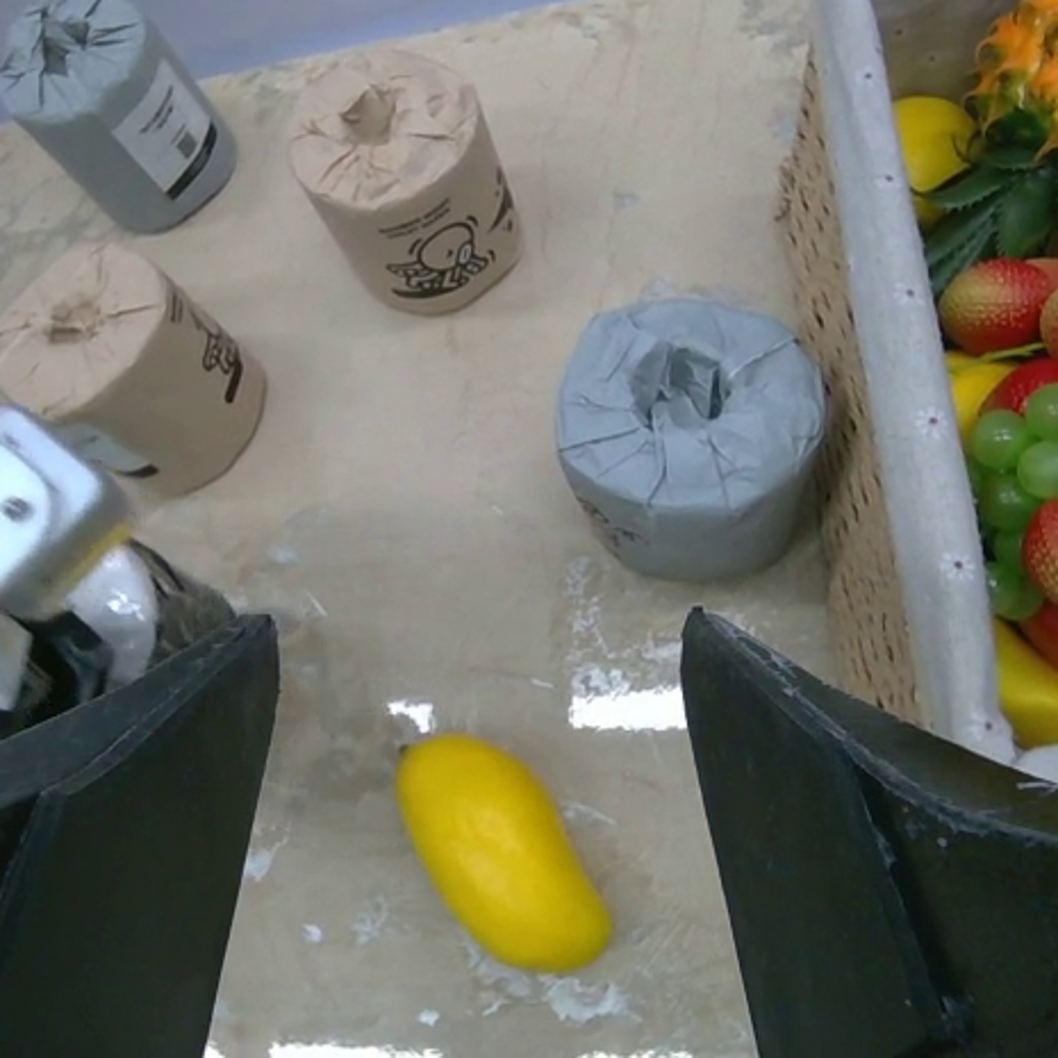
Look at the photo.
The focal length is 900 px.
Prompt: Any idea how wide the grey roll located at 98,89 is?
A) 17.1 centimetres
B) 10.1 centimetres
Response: B)

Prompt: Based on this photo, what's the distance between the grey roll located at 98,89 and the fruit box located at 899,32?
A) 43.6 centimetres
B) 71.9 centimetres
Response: A)

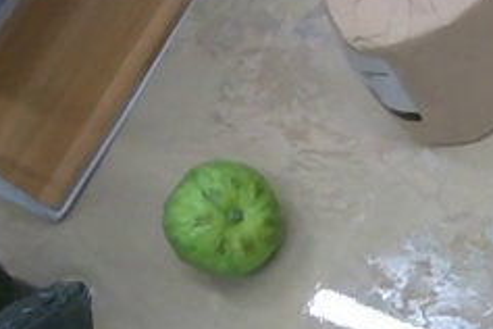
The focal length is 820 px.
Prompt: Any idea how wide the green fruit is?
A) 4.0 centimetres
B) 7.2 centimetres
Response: B)

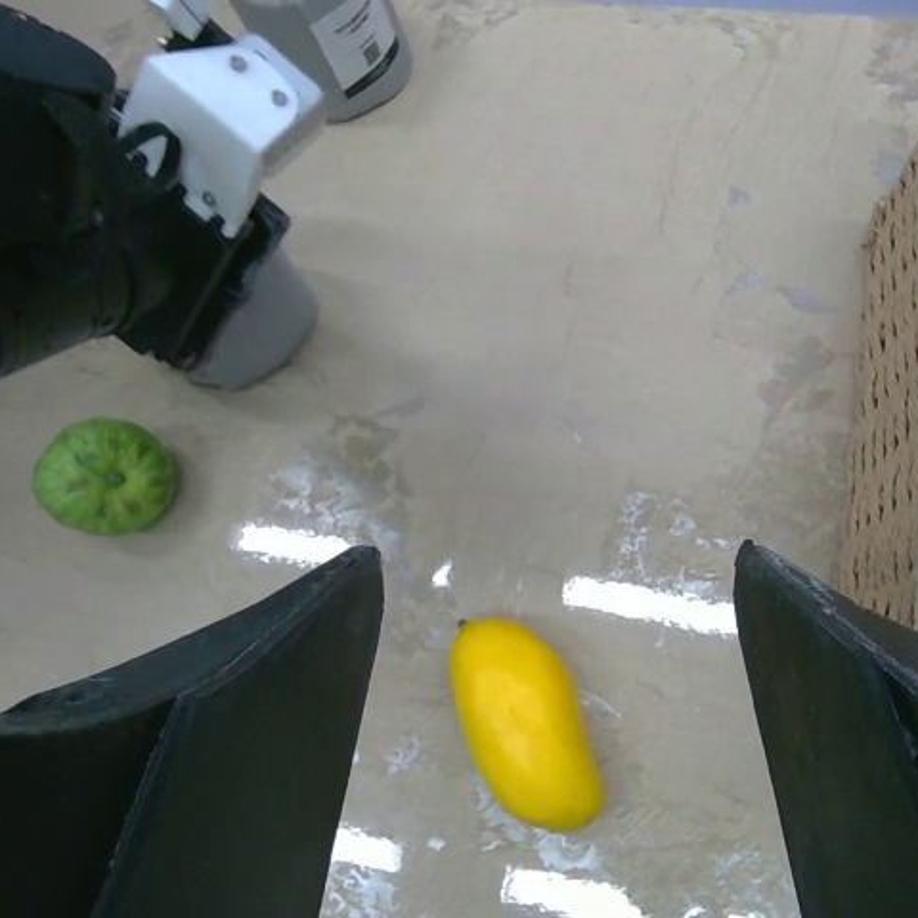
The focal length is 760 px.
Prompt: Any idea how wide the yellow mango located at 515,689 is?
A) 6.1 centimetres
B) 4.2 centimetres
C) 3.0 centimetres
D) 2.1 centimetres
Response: A)

